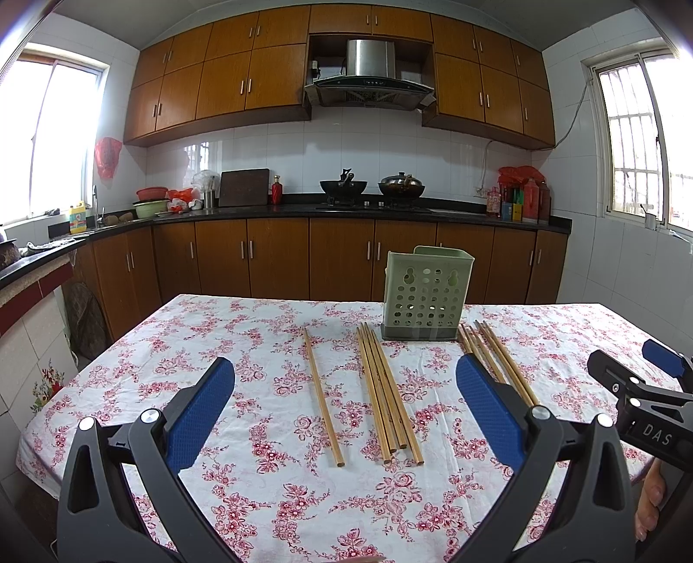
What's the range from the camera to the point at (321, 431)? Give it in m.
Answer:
roughly 0.23 m
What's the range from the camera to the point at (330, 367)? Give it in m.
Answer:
roughly 0.34 m
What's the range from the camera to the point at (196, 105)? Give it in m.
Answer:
roughly 1.39 m
